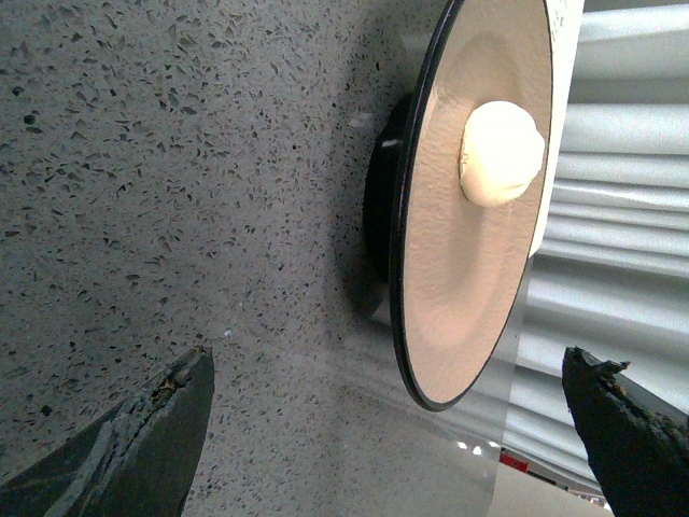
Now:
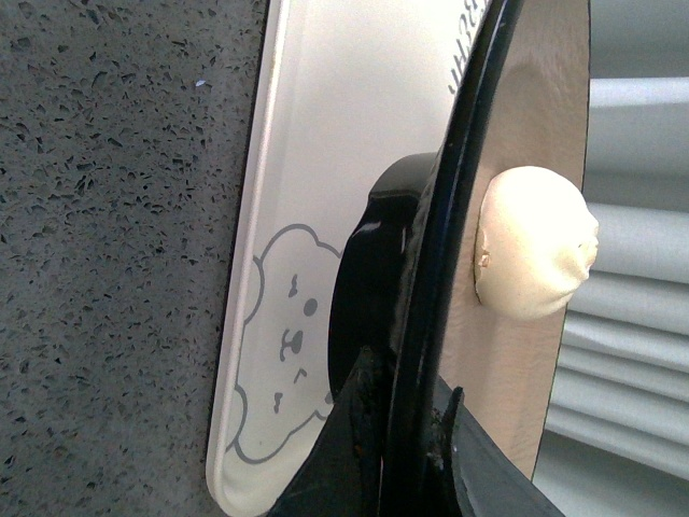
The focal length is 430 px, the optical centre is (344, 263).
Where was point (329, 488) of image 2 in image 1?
on the gripper
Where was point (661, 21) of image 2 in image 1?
out of view
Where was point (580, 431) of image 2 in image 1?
[633, 261]
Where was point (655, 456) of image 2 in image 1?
[682, 269]
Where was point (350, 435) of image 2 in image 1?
on the gripper
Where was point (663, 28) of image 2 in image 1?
out of view
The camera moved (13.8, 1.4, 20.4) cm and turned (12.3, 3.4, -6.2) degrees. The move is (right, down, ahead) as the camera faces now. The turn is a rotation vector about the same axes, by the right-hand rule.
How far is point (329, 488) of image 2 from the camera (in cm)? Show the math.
Same point in image 1: it moves with the camera, so can't triangulate
Estimated depth ≈ 6.0 cm
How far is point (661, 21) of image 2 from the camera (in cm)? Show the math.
Same point in image 1: out of view, so can't triangulate
Estimated depth ≈ 35.6 cm
